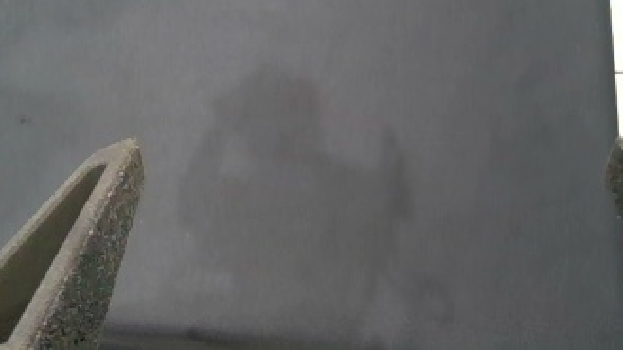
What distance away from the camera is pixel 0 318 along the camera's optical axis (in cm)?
8.6

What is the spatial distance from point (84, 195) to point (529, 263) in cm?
32.4

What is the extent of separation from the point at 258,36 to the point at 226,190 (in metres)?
0.101

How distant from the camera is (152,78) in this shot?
1.207 ft

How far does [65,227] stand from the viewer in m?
0.101

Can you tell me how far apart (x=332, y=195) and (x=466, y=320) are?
0.356ft

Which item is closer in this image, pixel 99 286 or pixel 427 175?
pixel 99 286

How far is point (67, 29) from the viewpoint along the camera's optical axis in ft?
1.205

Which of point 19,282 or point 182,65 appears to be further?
point 182,65

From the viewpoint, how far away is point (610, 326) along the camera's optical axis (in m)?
0.375

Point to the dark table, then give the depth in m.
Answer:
(160, 72), 0.369 m

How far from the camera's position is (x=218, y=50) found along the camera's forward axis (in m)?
0.380

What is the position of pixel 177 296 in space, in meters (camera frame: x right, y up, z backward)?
(-0.074, -0.066, -0.336)

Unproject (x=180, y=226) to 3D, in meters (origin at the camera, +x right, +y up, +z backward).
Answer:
(-0.074, -0.029, -0.347)

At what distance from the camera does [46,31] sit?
1.198 feet

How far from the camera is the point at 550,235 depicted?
1.258 ft

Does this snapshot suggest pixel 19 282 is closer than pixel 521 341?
Yes

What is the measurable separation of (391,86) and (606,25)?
172mm
